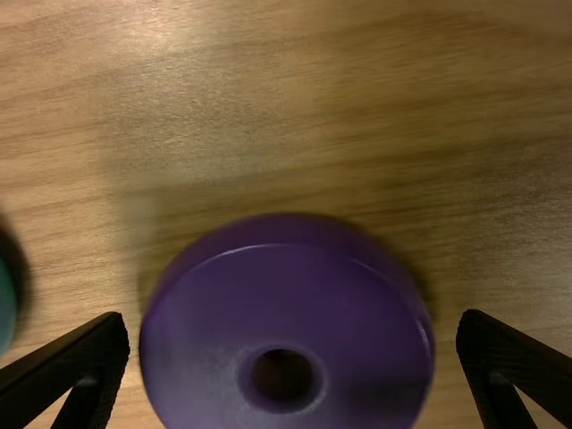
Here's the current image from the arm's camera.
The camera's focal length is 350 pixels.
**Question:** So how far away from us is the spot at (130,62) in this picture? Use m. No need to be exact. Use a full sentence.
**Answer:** From the lens, the spot at (130,62) is about 0.08 meters away.

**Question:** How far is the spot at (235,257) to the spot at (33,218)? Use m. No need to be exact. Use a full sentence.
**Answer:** Going straight from the spot at (235,257) to the spot at (33,218) covers 0.06 meters.

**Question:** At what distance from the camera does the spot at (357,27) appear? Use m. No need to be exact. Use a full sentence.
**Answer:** The photo places the spot at (357,27) at a depth of 0.08 meters.

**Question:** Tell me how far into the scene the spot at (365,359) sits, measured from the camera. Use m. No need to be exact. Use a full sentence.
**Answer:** Seen from the camera, the spot at (365,359) lies at a depth of 0.08 meters.

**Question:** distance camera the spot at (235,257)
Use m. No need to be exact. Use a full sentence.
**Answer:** The estimated depth of the spot at (235,257) from the camera is 0.08 meters.

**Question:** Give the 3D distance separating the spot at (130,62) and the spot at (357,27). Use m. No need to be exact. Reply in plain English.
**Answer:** Straight-line distance, the spot at (130,62) to the spot at (357,27): 0.05 meters.

